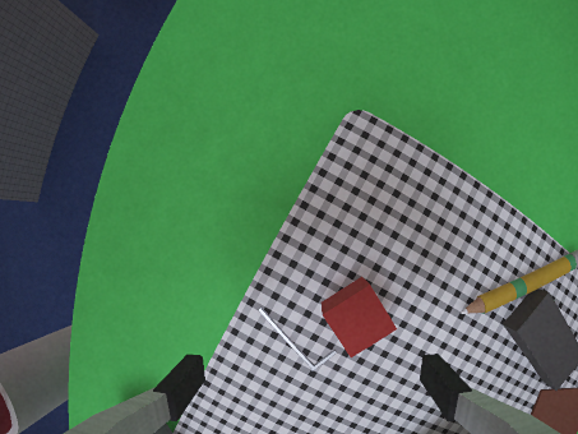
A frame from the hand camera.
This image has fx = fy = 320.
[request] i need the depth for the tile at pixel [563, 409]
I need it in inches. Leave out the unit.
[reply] 7
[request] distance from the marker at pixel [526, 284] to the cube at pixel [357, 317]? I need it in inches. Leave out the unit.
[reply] 5
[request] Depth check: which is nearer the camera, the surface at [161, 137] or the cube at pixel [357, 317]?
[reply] cube at pixel [357, 317]
